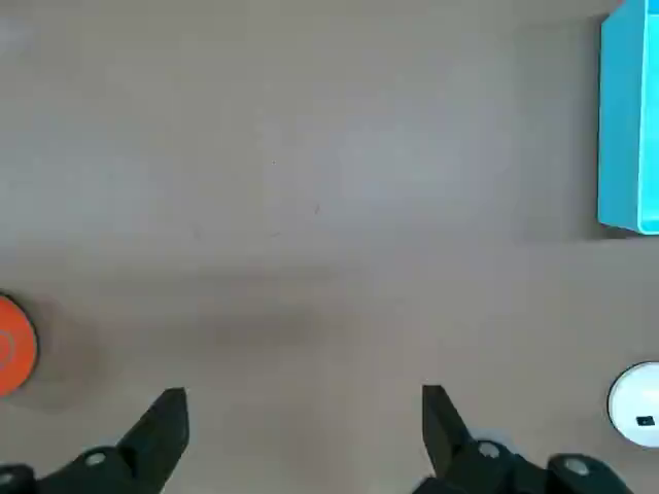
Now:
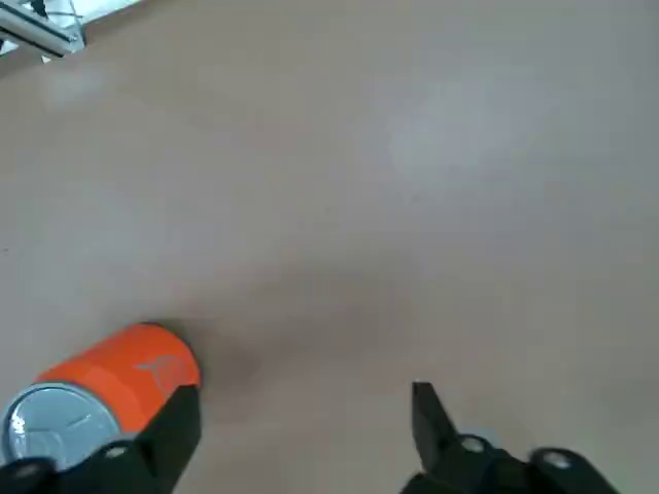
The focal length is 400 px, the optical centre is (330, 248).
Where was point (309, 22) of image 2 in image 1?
[213, 46]
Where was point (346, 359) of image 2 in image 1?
[180, 368]
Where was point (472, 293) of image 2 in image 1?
[307, 334]
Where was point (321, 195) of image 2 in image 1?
[189, 209]
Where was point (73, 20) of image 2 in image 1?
out of view
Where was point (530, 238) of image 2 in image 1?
[369, 296]
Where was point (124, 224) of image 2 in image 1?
out of view
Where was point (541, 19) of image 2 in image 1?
[418, 104]
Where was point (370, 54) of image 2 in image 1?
[262, 91]
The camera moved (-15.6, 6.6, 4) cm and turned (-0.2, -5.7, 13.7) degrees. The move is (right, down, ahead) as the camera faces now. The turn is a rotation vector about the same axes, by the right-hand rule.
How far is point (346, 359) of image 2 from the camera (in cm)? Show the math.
In image 1: (180, 368)
Lens distortion: small
With the camera's turn undone = (180, 368) rotated by (0.2, 5.7, -13.7) degrees = (255, 390)
Disparity in x = 255 − 346 = -91 px
Pixels from centre = 255 − 330 = -75 px
Depth = (focal length × move right − pixels from centre × move ahead) ÷ disparity = (400 × (-15.6) − (-75) × 4) ÷ (-91) = (-6240 − (-300)) ÷ (-91) = -5940 ÷ (-91) = 65.3 cm
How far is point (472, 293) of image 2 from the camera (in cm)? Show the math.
In image 1: (307, 334)
Lens distortion: small
With the camera's turn undone = (307, 334) rotated by (0.2, 5.7, -13.7) degrees = (367, 331)
Disparity in x = 367 − 472 = -105 px
Pixels from centre = 367 − 330 = 37 px
Depth = (focal length × move right − pixels from centre × move ahead) ÷ disparity = (400 × (-15.6) − 37 × 4) ÷ (-105) = (-6240 − 148) ÷ (-105) = -6388 ÷ (-105) = 60.8 cm
